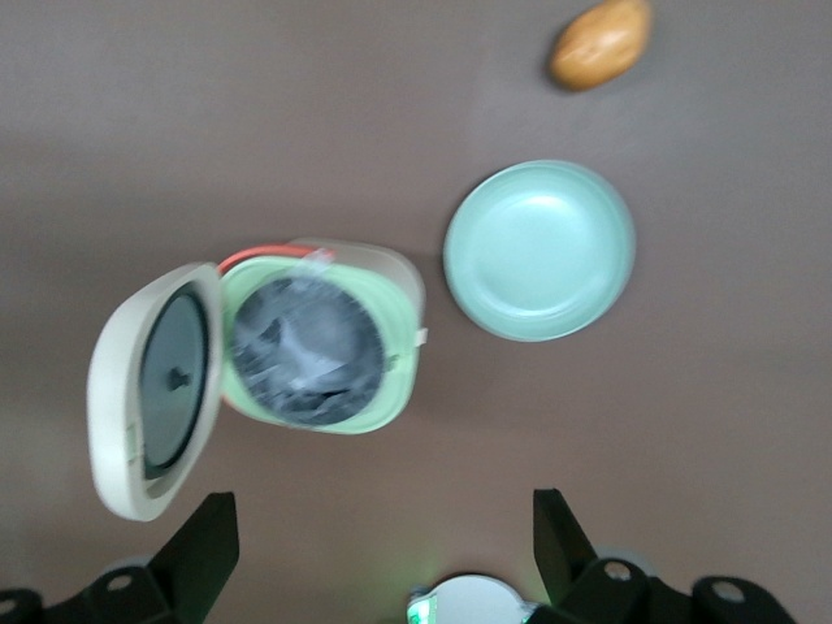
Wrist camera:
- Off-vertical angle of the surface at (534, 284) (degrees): 87 degrees
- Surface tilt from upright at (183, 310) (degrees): 3 degrees
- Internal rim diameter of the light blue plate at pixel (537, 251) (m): 0.186 meters
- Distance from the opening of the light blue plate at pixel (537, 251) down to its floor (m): 0.016 meters
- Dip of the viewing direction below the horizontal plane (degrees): 72 degrees
